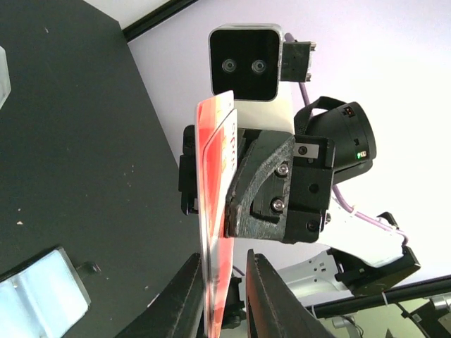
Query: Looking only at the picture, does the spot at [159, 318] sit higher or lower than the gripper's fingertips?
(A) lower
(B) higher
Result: A
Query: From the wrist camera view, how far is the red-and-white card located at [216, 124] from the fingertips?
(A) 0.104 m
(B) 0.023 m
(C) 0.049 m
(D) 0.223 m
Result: C
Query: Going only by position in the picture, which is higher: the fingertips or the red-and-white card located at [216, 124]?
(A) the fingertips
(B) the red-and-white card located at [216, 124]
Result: B
